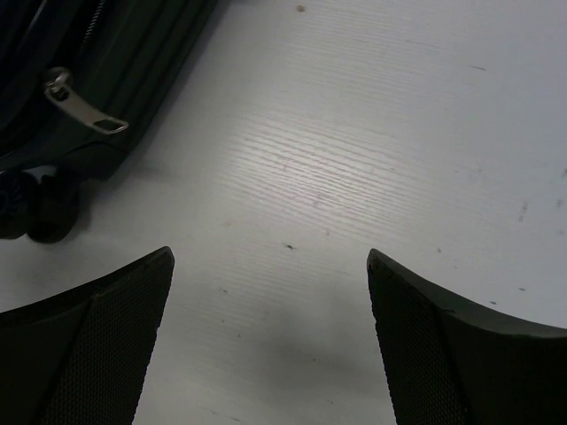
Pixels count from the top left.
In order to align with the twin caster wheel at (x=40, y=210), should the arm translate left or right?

For the twin caster wheel at (x=40, y=210), it's left.

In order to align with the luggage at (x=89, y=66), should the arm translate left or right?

For the luggage at (x=89, y=66), it's left.

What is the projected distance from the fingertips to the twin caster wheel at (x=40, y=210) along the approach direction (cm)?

8.0 cm ahead.

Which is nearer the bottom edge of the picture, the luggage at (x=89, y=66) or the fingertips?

The fingertips are nearer the bottom of the picture than the luggage at (x=89, y=66).

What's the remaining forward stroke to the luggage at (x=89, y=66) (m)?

Estimated 0.097 m.

